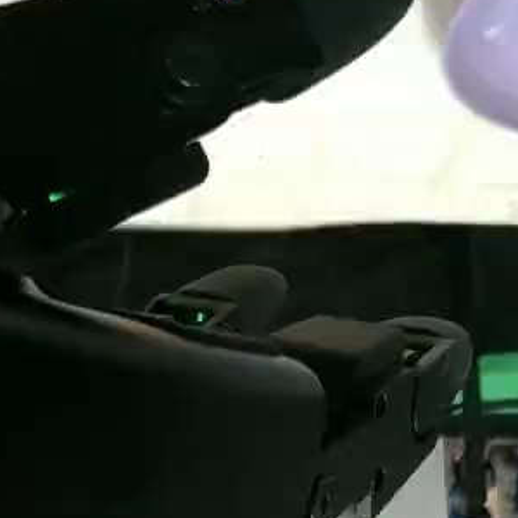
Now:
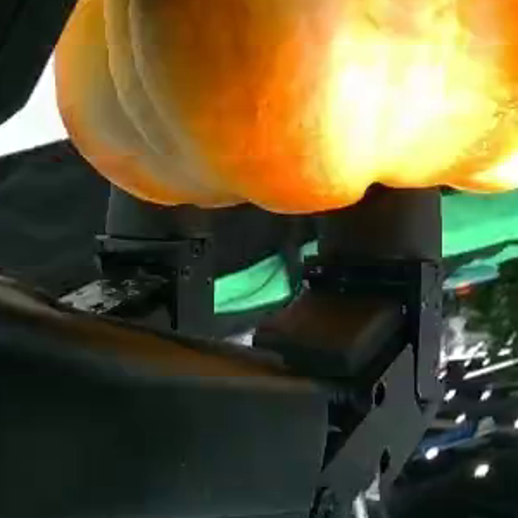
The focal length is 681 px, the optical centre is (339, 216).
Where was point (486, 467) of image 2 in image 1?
out of view
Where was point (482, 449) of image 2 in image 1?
out of view
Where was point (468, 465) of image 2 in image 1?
out of view
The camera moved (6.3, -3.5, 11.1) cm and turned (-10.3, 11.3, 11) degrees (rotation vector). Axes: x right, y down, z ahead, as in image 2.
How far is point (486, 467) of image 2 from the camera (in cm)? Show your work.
In image 1: out of view, so can't triangulate
Estimated depth ≈ 483.2 cm
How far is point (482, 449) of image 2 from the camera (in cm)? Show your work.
In image 1: out of view, so can't triangulate
Estimated depth ≈ 487.6 cm
